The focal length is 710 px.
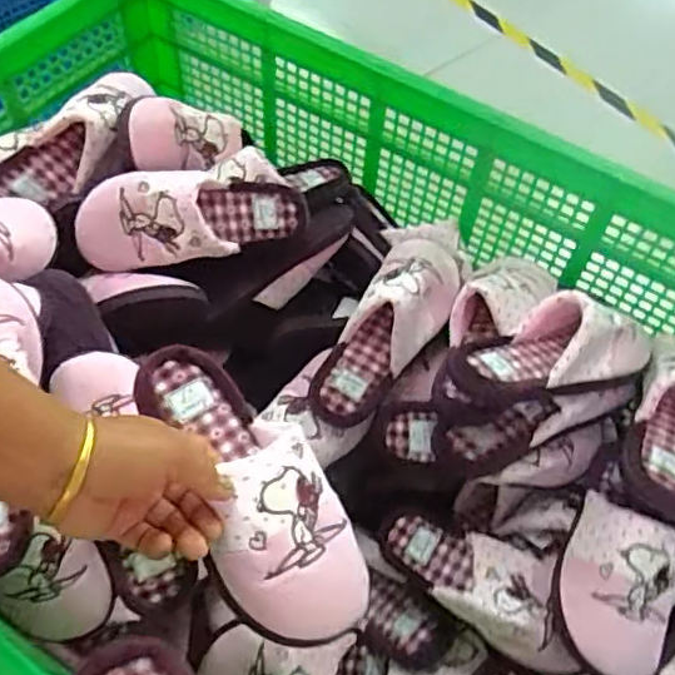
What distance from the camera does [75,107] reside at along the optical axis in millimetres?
746

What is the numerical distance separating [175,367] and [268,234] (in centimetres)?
27.6

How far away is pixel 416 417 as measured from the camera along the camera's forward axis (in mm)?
772

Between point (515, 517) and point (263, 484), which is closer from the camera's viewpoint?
point (263, 484)

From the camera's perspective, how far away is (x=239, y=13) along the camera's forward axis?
83.2cm

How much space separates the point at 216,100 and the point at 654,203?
0.573 metres

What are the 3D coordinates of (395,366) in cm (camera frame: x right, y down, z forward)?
(6.1, 3.0, 74.9)

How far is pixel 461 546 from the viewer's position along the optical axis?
2.475 feet

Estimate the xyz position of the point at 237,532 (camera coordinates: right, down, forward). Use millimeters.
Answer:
(-67, 131, 475)

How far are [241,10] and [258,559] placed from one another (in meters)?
0.642

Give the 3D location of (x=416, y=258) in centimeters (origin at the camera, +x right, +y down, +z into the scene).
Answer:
(8.8, -8.8, 79.1)

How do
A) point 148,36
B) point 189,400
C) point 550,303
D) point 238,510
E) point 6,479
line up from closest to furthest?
point 6,479, point 238,510, point 189,400, point 550,303, point 148,36

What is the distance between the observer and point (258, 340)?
0.849 metres

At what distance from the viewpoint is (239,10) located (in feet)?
2.728

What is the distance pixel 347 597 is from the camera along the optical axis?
50.0cm

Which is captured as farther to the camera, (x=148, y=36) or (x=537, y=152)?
(x=148, y=36)

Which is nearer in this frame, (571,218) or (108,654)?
(108,654)

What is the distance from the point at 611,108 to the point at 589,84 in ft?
0.289

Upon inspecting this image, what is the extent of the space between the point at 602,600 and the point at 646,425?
6.53 inches

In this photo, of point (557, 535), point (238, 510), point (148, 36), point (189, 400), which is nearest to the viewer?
point (238, 510)

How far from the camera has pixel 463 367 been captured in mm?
665

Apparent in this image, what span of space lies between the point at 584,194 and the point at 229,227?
14.94 inches

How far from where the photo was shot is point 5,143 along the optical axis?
2.591 feet
